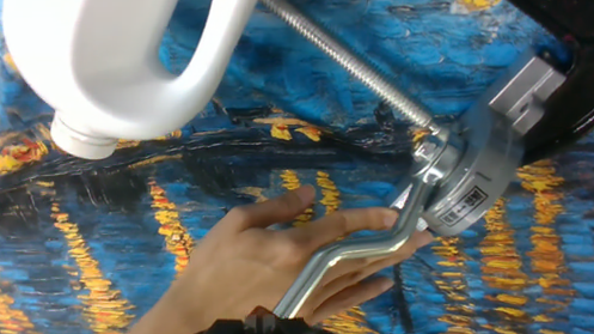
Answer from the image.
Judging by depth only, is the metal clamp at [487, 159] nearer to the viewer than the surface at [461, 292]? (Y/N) Y
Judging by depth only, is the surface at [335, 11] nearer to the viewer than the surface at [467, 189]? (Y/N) N
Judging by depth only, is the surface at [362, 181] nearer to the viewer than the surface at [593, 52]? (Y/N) N
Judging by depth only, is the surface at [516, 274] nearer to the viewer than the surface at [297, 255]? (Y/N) N
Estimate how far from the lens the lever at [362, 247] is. about 31.5 cm
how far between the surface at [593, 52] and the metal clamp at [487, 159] about 9.2 cm
